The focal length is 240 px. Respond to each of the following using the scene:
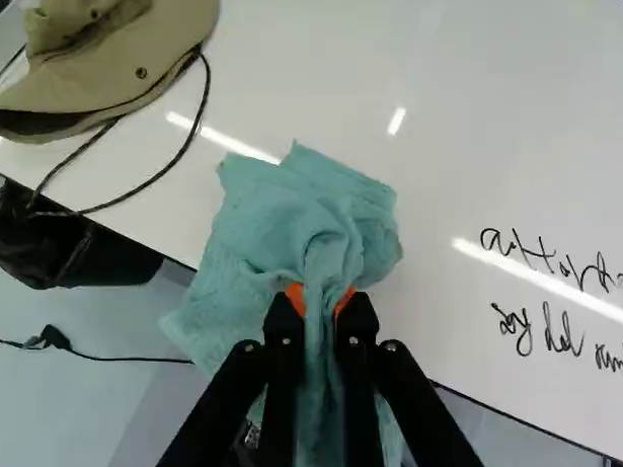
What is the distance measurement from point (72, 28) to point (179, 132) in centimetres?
14.4

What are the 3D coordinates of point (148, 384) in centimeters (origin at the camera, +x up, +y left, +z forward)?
(-56.7, 61.2, 88.6)

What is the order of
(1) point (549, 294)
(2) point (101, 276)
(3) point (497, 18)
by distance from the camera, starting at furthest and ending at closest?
(2) point (101, 276) > (3) point (497, 18) > (1) point (549, 294)

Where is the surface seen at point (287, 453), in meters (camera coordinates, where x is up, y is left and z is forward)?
(-0.074, 0.008, 0.077)

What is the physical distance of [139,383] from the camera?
888 mm

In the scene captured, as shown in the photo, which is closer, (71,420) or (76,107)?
(76,107)

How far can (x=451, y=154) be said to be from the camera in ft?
0.822

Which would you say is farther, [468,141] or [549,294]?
[468,141]

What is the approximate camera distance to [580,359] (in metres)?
0.189

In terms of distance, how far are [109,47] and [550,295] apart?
0.511m

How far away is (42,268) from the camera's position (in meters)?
0.644

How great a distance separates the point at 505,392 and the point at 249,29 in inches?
18.28

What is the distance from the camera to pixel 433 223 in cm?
22.9

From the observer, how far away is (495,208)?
23.3 centimetres

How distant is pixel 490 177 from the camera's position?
0.242m

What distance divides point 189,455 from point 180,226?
19.3 cm

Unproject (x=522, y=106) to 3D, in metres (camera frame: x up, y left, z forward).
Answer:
(0.143, -0.237, 0.267)

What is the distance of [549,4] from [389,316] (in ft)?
1.573

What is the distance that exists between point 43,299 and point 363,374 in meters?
1.457

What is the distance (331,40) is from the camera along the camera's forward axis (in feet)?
0.981

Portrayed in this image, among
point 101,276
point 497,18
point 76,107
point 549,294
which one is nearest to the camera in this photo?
point 549,294

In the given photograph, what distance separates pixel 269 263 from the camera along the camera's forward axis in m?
0.170

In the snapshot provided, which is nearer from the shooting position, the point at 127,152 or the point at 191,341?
the point at 191,341
